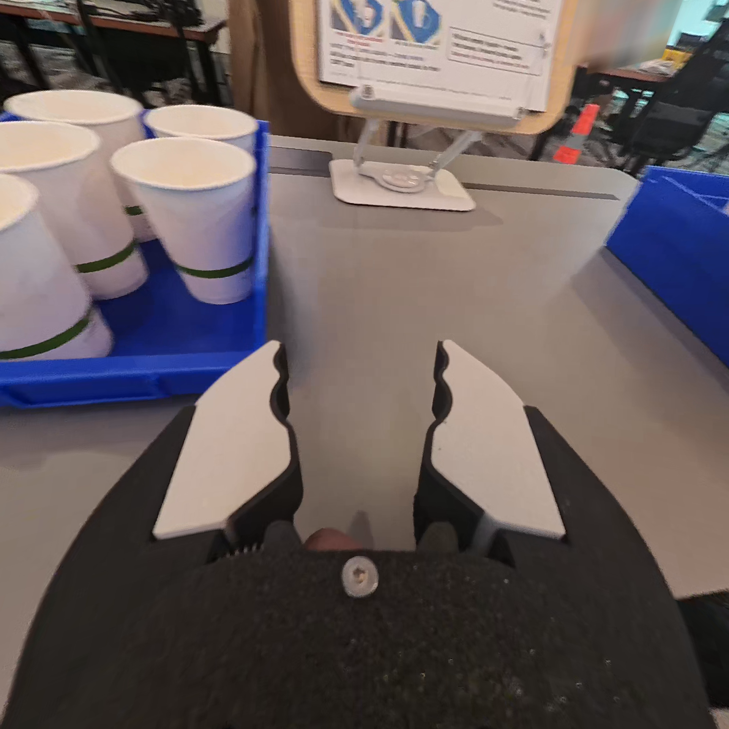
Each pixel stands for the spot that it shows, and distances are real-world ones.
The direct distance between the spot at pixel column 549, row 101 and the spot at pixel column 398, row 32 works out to 0.208 m.
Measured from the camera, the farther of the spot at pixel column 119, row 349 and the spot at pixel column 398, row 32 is the spot at pixel column 398, row 32.
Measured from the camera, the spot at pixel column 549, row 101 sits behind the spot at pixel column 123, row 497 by 0.323 m.
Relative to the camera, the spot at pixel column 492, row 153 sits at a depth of 3.084 m.
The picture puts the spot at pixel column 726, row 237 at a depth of 0.316 m.
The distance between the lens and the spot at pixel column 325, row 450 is 0.214 m.
